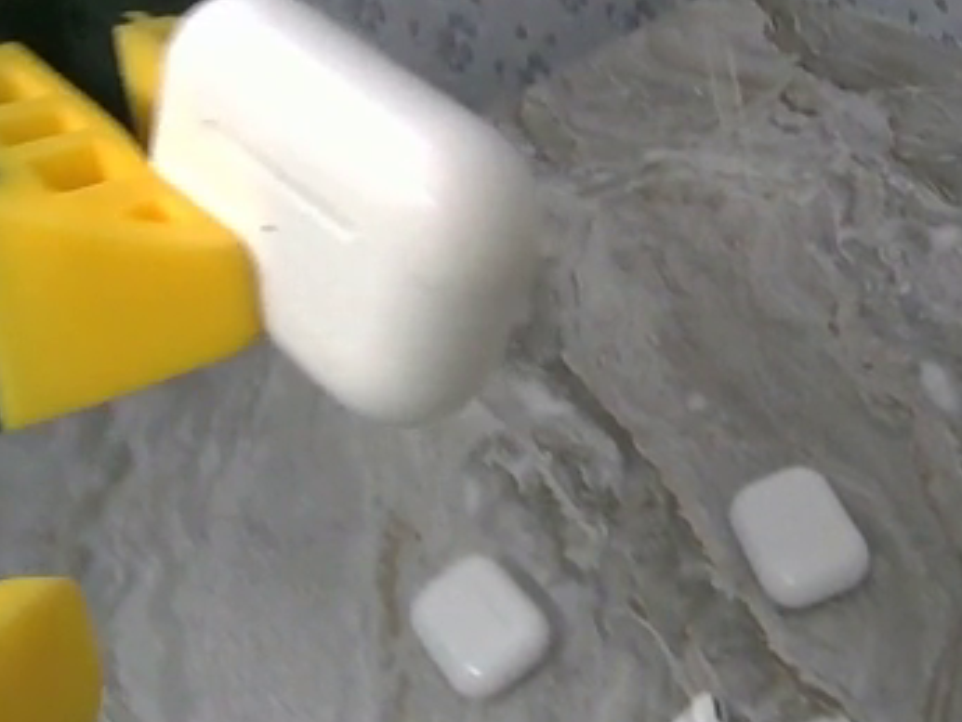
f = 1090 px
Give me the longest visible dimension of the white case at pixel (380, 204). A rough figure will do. It measures roughly 6 cm.
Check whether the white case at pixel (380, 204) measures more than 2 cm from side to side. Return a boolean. True
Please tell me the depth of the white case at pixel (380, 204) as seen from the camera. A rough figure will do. It's roughly 13 cm from the lens.
